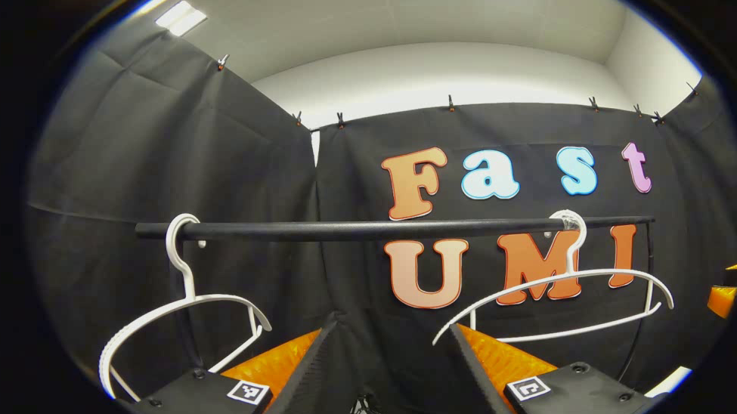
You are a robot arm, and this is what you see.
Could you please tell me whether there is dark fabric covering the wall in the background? Yes, dark fabric covers the wall in the background.
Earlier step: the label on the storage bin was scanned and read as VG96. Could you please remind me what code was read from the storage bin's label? The code read from the storage bin's label was VG96.
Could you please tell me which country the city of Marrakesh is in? Morocco
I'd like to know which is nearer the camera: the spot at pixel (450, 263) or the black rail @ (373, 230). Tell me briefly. The closer one is the black rail @ (373, 230).
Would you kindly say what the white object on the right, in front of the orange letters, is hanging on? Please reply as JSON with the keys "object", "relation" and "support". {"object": "white hanger", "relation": "on", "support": "black rail"}
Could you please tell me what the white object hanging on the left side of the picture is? A clothes hanger
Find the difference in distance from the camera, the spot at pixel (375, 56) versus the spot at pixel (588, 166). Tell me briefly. 114.9cm, approximately.
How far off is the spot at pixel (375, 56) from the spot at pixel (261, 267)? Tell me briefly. That's roughly 216.2cm.
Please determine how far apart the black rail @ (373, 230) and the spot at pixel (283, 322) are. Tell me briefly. The distance is about 76.0cm.
